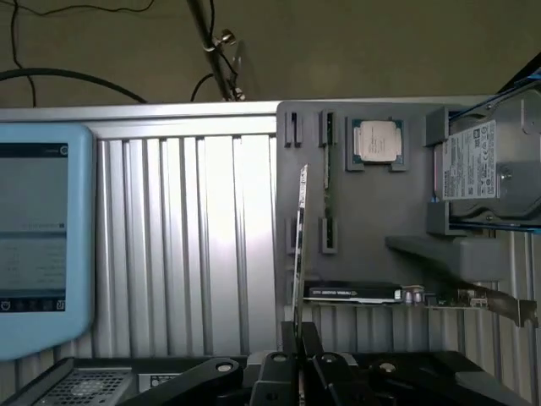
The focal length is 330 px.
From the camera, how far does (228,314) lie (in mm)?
358

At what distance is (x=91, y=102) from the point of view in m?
1.216

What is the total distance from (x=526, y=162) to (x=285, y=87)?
3.616ft

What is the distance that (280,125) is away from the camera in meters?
0.349

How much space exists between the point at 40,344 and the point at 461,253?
1.220ft

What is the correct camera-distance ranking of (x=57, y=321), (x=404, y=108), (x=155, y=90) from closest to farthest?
(x=57, y=321) < (x=404, y=108) < (x=155, y=90)

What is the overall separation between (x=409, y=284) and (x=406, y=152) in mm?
140

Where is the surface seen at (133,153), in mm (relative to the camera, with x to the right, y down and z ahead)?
(-148, -58, 358)

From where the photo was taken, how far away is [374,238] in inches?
13.98

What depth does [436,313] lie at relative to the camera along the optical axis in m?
0.366

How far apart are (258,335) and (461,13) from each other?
4.871 feet

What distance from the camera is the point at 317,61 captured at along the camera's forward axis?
1.250 metres

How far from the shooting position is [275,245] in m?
0.362

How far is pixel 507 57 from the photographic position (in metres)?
1.277

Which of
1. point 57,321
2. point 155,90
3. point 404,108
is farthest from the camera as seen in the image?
point 155,90

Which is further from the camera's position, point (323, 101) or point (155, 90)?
point (155, 90)

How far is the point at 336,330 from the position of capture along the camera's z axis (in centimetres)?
36.2

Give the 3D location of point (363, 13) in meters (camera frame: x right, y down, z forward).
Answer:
(0.356, -0.738, 1.261)

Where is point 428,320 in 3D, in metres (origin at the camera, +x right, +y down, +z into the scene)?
(0.175, 0.125, 0.365)

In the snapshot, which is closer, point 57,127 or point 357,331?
point 57,127

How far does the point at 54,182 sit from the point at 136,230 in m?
0.091

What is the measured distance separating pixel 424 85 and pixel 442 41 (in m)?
0.188
